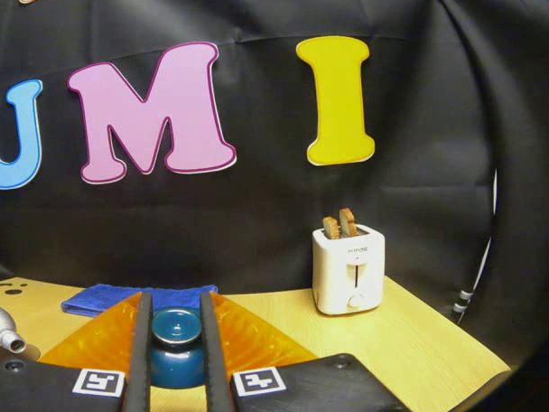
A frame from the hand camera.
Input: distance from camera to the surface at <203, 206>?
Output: It's about 63.4 centimetres away.
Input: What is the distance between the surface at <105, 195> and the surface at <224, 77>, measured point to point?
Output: They're about 42.7 centimetres apart.
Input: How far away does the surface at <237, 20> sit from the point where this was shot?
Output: Approximately 56.8 centimetres.
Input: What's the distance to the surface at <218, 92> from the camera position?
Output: I'd say 58.6 centimetres.
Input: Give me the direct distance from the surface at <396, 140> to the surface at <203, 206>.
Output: The distance is about 46.6 centimetres.
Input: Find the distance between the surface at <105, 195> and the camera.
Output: 60.9 centimetres from the camera.
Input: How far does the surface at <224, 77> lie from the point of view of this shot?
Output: The surface at <224, 77> sits about 58.3 centimetres away.
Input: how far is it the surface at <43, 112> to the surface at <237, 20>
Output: Straight line: 58.5 centimetres.
